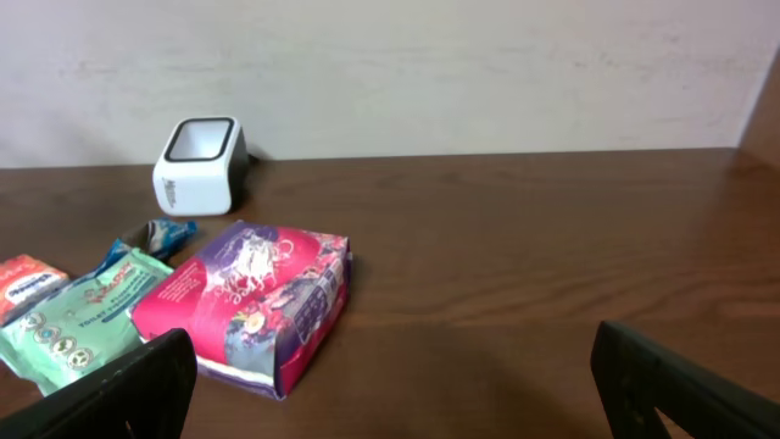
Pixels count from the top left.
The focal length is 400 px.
- Tell me: which way should the gripper move sideways to avoid the orange packet at (x=31, y=278), left or right?
= right
- Hey, can you tell me whether the gripper is to the left of the teal packet at (x=77, y=333)?
= no
